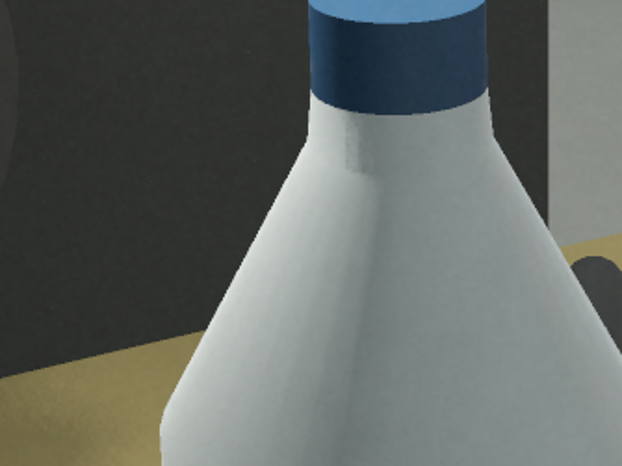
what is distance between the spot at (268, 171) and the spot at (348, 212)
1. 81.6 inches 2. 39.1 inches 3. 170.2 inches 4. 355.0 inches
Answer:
2.
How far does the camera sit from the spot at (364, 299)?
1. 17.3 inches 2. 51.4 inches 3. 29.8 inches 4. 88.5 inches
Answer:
1.
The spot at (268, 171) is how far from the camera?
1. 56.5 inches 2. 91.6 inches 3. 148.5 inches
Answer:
1.
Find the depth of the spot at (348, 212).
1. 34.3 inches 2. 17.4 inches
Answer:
2.
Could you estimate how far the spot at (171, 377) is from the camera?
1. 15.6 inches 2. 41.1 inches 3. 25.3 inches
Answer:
2.
